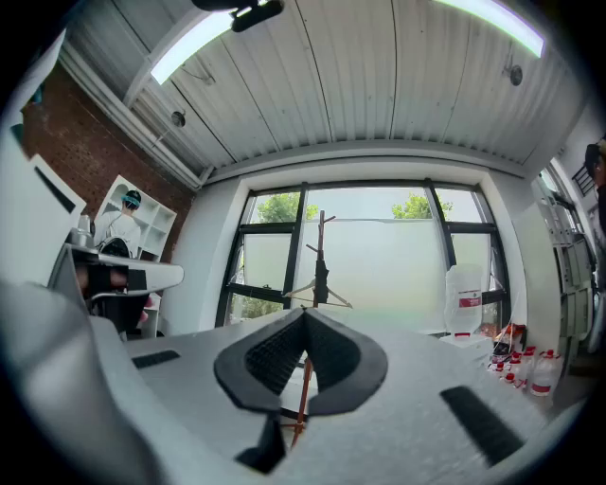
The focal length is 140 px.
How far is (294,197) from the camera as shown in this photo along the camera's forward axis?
2043 millimetres

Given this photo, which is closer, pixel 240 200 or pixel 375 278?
pixel 375 278

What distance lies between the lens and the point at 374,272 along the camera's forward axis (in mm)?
1356

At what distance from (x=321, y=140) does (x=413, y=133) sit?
113.3 centimetres

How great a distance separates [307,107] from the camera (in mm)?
1213

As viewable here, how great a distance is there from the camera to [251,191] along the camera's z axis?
2.204m

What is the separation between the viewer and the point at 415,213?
4.792ft

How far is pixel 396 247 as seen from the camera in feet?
4.505

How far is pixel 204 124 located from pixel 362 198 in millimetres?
2334

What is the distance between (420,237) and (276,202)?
6.401 ft

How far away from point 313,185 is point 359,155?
71.8 centimetres

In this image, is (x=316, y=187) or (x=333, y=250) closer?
(x=333, y=250)

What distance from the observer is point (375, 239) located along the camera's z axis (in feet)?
4.836

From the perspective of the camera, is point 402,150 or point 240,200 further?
point 240,200

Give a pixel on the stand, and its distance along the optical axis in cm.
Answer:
(321, 242), 92.8 cm

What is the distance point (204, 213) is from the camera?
1938mm

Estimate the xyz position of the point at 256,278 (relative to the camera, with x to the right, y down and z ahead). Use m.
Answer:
(-0.625, 0.528, 1.756)

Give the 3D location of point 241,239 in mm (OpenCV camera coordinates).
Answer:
(-880, 14, 1914)
